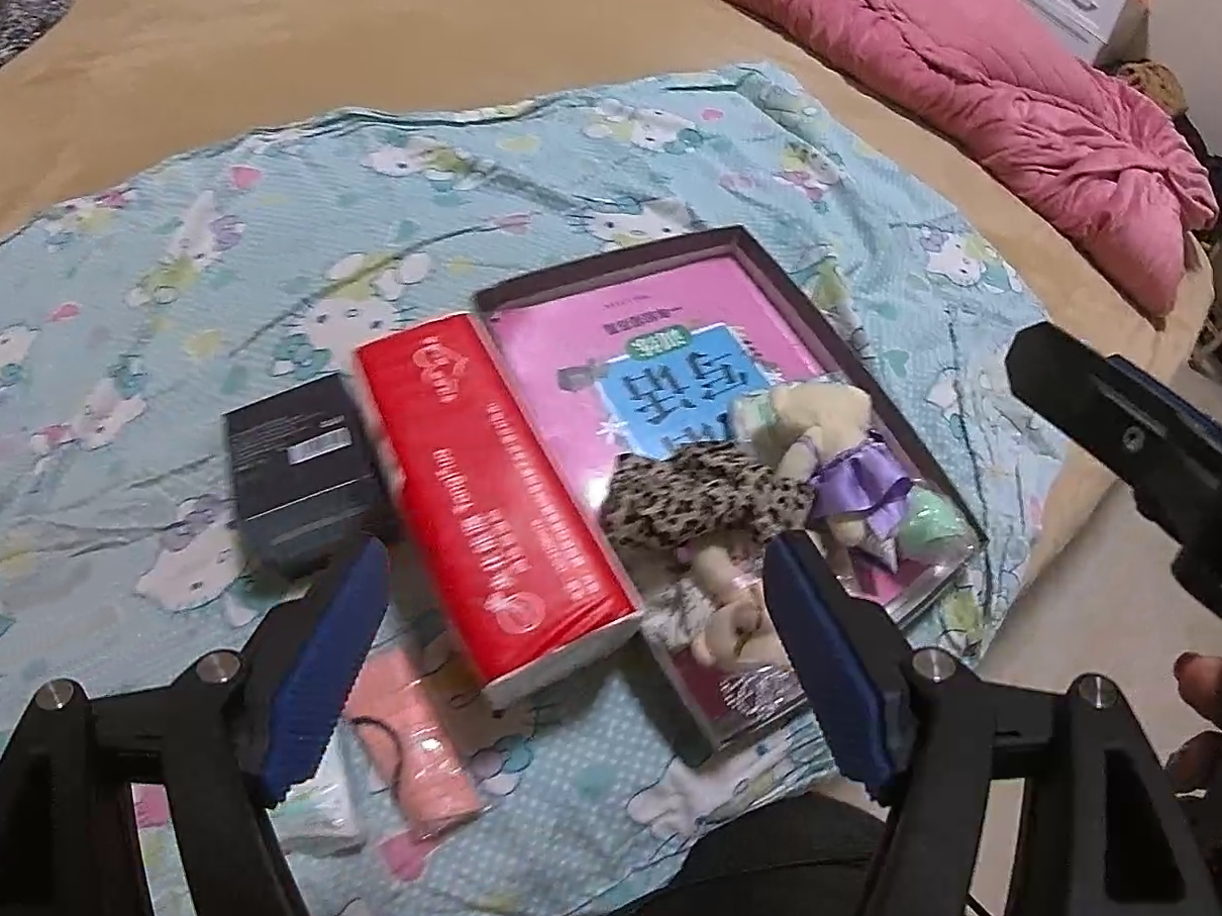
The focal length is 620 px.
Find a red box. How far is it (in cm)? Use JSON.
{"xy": [533, 589], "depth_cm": 23.8}
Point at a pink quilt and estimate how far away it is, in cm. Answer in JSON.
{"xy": [931, 32], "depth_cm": 71.0}
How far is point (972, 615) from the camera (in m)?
0.326
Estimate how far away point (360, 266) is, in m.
0.449
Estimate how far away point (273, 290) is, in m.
0.428
